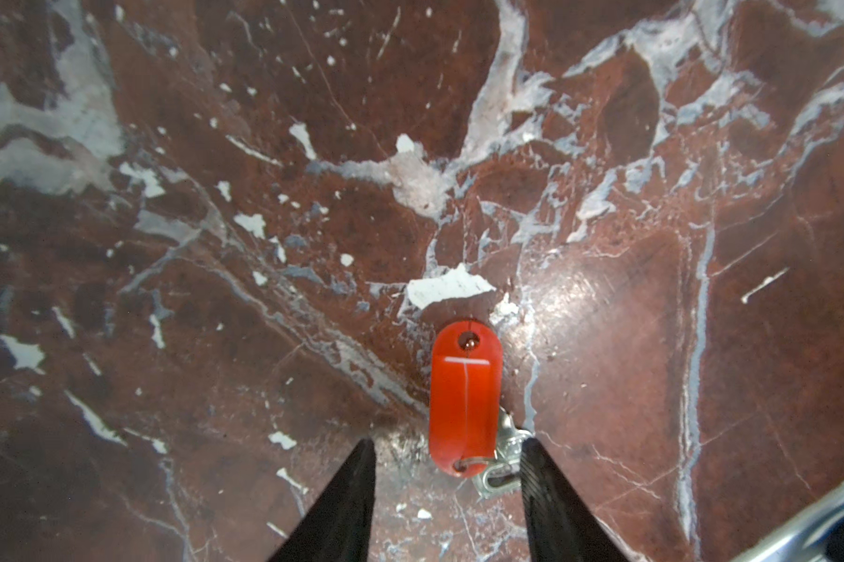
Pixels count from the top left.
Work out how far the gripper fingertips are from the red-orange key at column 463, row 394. 1.9 centimeters
